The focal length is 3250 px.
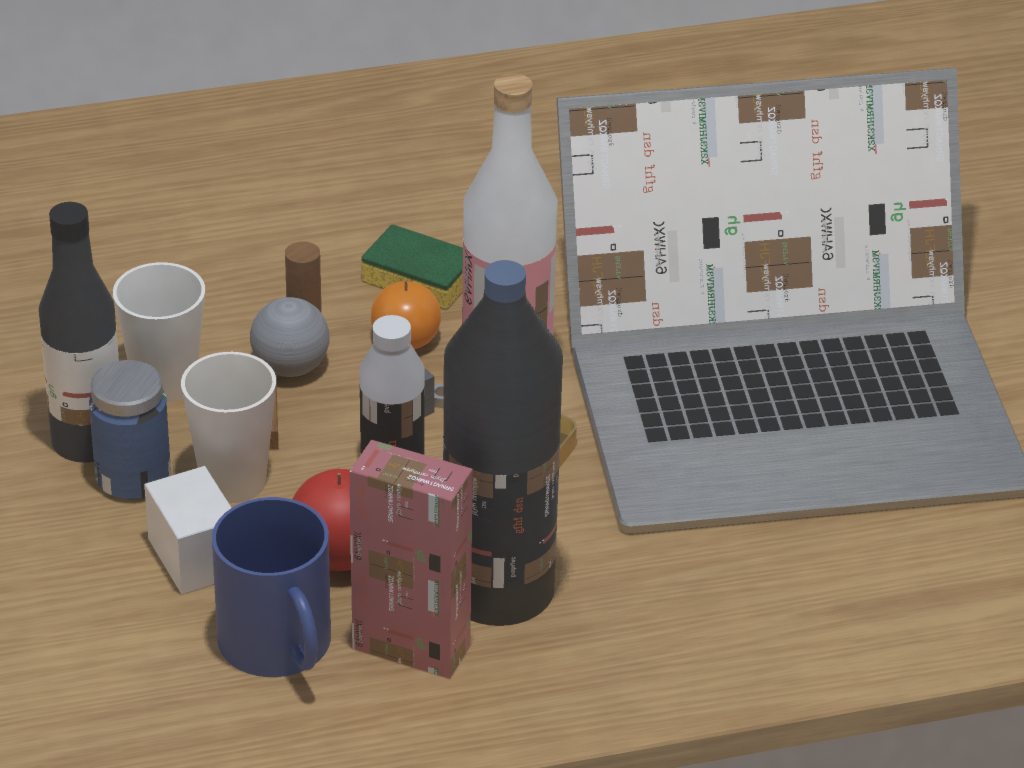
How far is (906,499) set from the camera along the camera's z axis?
2617 mm

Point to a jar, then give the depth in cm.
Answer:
(129, 428), 256.0 cm

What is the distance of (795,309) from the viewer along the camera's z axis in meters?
2.78

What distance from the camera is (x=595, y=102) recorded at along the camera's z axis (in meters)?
2.72

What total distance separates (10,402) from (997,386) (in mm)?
829

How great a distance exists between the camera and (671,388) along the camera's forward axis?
106.91 inches

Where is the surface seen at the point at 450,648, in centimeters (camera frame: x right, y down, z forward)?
(-4.6, 19.9, 244.4)

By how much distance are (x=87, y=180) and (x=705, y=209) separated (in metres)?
0.58

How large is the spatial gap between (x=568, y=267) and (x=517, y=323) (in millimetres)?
397

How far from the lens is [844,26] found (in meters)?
3.17

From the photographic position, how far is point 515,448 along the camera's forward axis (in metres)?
2.40

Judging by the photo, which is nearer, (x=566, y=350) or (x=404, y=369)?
(x=404, y=369)

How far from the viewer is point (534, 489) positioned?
7.977 feet

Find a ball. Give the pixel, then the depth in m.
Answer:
(290, 336), 2.693 m

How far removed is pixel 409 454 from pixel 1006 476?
54.0cm

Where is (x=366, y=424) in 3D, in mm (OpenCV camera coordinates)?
(-117, 32, 2606)

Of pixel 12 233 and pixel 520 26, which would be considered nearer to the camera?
pixel 12 233

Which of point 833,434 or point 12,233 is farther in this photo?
point 12,233

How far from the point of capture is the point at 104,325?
8.440 feet
